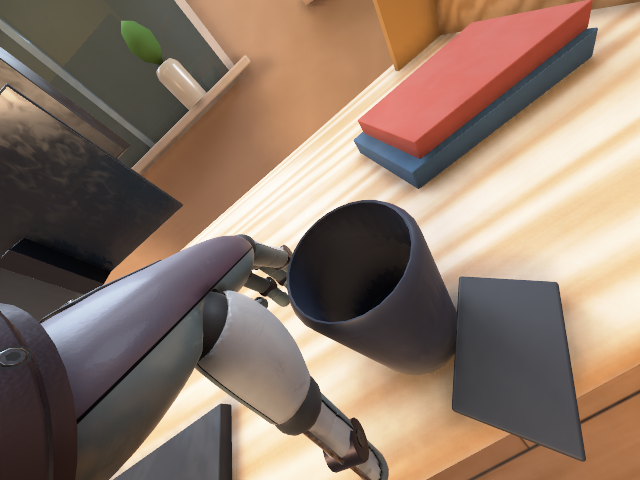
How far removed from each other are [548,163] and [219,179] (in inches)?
52.11

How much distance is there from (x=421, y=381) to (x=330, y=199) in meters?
0.302

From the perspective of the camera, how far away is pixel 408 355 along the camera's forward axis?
142mm

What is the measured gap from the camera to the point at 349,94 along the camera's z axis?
1.211 meters

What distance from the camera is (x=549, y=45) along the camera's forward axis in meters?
0.255

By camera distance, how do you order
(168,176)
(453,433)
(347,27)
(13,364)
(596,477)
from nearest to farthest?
1. (13,364)
2. (453,433)
3. (596,477)
4. (347,27)
5. (168,176)

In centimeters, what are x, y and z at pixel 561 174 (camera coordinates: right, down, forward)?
(23.4, -6.3, 21.7)

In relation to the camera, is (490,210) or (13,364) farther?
(490,210)

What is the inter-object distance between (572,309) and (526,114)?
24.7cm

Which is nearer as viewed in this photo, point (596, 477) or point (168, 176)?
point (596, 477)

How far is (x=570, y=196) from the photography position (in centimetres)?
20.3

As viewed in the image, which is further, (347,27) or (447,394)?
(347,27)

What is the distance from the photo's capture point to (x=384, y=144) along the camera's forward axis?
0.356 metres

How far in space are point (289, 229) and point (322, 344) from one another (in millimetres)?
232

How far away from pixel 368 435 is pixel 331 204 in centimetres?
31.2

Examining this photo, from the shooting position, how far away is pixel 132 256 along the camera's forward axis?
1.353 meters

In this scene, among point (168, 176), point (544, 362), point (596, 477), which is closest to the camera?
point (544, 362)

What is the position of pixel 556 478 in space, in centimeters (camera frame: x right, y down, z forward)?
(58.3, 58.8, 55.3)

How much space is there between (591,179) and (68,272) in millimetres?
948

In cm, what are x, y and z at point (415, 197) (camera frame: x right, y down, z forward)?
(12.9, -5.7, 30.2)

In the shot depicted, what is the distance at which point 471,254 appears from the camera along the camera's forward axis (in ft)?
0.730

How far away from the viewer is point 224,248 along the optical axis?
0.101m

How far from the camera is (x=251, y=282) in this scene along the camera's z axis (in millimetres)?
193
